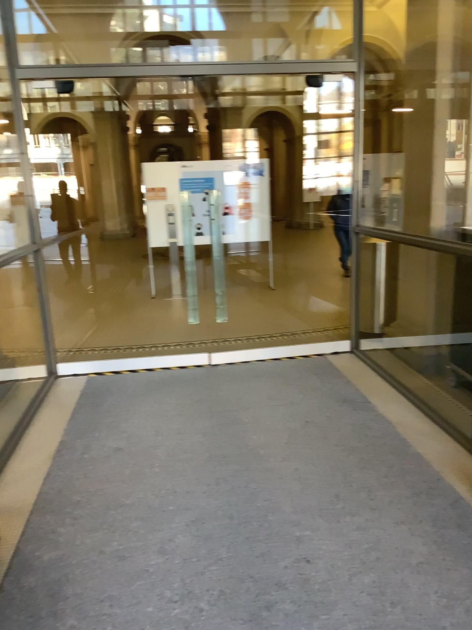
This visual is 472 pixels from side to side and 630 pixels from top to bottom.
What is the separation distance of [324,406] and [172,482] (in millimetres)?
1325

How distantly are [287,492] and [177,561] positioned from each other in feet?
2.31

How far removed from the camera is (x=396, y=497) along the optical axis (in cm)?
256

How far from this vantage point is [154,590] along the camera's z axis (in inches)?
80.5

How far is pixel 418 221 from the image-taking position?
414cm

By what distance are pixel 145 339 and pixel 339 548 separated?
3074 mm

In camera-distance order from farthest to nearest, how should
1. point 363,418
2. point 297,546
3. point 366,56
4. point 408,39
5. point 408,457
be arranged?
point 366,56, point 408,39, point 363,418, point 408,457, point 297,546

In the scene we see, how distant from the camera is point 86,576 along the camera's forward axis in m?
2.13

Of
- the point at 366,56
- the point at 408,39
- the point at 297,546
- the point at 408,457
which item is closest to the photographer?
the point at 297,546

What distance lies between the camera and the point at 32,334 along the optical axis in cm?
500

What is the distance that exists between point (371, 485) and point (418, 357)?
197 centimetres

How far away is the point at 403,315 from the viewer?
174 inches

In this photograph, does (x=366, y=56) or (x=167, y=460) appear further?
(x=366, y=56)

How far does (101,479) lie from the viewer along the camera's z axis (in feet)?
9.29

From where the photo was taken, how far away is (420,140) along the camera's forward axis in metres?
3.98

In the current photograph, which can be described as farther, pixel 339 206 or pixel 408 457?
pixel 339 206

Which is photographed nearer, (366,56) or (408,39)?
(408,39)

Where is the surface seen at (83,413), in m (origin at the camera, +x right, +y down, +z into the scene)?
(-1.07, 0.74, 3.68)

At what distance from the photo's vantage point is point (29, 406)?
12.6 feet

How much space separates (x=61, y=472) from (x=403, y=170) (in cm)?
333

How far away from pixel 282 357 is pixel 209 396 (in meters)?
0.99

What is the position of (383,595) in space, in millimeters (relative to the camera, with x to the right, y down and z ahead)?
(559, 1081, 1964)

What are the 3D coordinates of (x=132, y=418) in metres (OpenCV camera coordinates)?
(-0.70, 0.75, 3.57)
